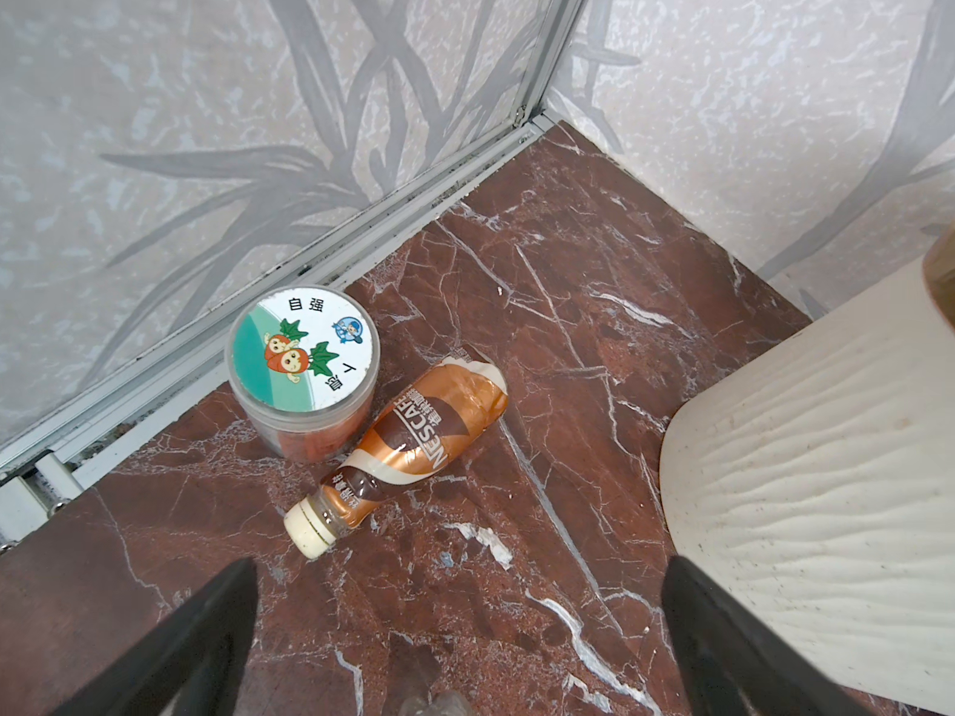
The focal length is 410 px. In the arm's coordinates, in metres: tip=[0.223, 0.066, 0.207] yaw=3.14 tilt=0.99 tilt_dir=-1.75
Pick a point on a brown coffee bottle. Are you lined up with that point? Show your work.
Brown coffee bottle: pixel (426, 430)
Going straight down, the gripper lands at: (371, 588)
Error right in the picture ≈ 0.022 m
Error up in the picture ≈ 0.083 m
Picture right, in the arm's axes = (cos(yaw), sin(yaw)) = (cos(3.14), sin(3.14)) = (-1.000, 0.002)
Picture up, in the arm's axes = (-sin(yaw), cos(yaw)) = (-0.002, -1.000)
Move = error right × picture right + error up × picture up = 0.022 × (-1.000, 0.002) + 0.083 × (-0.002, -1.000) = (-0.022, -0.083) m
New position = tip + move = (0.223, 0.066) + (-0.022, -0.083) = (0.201, -0.017) m
Distance to move = √((-0.022)² + (-0.083)²) = 0.086 m
Lined up (within 0.02 m)? 0.086 ≥ 0.02, so no
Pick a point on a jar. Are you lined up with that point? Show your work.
Jar: pixel (302, 361)
Going straight down, the gripper lands at: (371, 588)
Error right in the picture ≈ -0.056 m
Error up in the picture ≈ 0.105 m
Picture right, in the arm's axes = (cos(yaw), sin(yaw)) = (cos(3.14), sin(3.14)) = (-1.000, 0.002)
Picture up, in the arm's axes = (-sin(yaw), cos(yaw)) = (-0.002, -1.000)
Move = error right × picture right + error up × picture up = -0.056 × (-1.000, 0.002) + 0.105 × (-0.002, -1.000) = (0.056, -0.105) m
New position = tip + move = (0.223, 0.066) + (0.056, -0.105) = (0.279, -0.039) m
Distance to move = √(0.056² + (-0.105)²) = 0.119 m
Lined up (within 0.02 m)? 0.119 ≥ 0.02, so no
